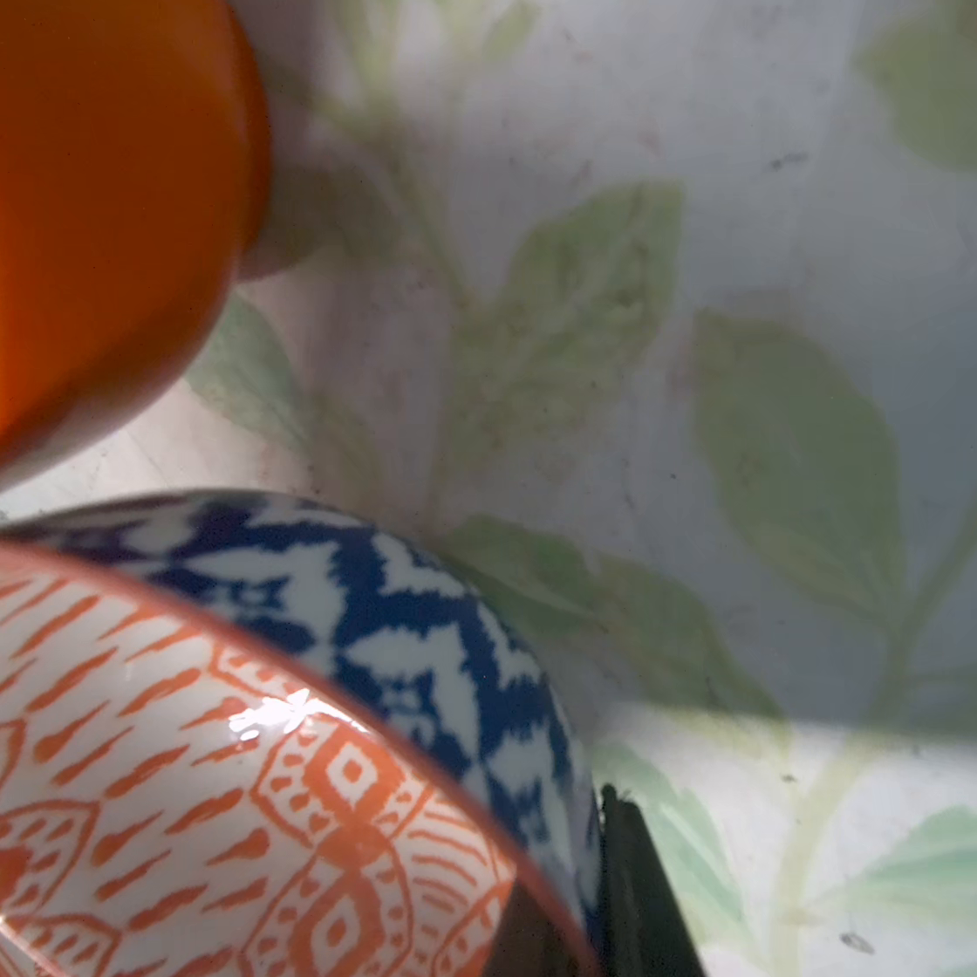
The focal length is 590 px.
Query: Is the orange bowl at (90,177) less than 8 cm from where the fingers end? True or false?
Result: false
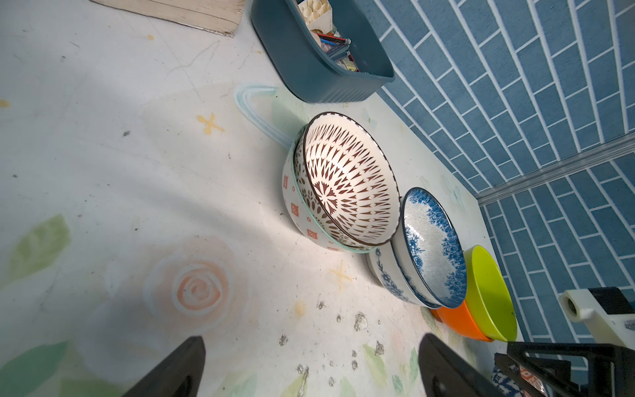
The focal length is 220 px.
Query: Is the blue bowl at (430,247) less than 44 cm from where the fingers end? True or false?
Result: true
